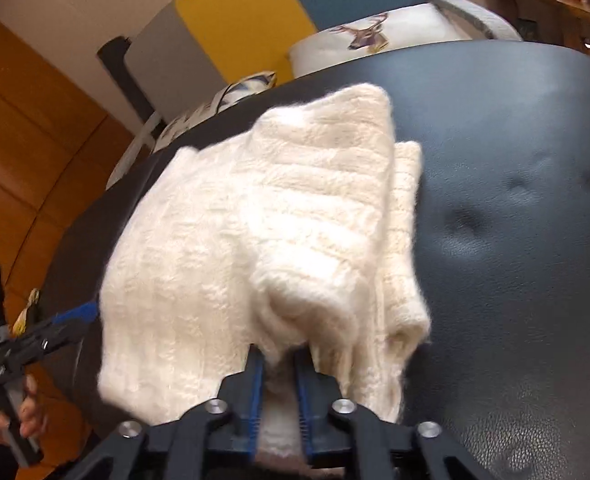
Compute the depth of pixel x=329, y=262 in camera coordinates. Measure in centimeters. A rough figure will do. It's roughly 10 cm from the lens.
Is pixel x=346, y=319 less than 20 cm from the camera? yes
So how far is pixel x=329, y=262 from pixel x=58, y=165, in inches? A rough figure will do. About 59 in, straight-line.
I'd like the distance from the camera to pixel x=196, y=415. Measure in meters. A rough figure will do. Close to 0.07 m.
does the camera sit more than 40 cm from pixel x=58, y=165 yes
